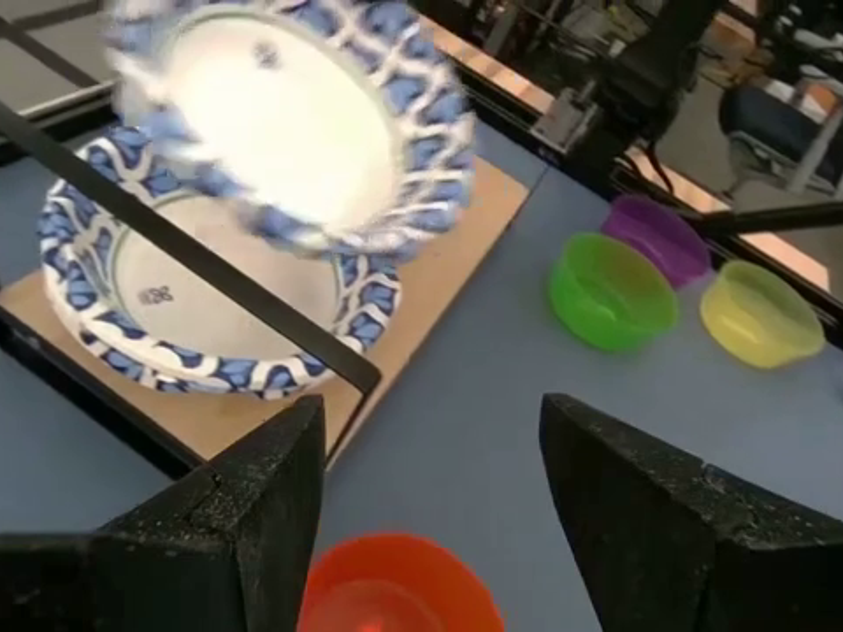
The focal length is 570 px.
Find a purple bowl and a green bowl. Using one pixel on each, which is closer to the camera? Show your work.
Purple bowl: pixel (645, 225), depth ≈ 63.1 cm
Green bowl: pixel (598, 260), depth ≈ 54.3 cm
Depths: 54.3 < 63.1
Closer to the camera: green bowl
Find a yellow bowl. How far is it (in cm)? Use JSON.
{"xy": [757, 316], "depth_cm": 58.5}
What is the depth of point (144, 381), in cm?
26.3
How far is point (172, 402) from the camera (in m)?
0.299
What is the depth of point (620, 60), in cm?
61.2
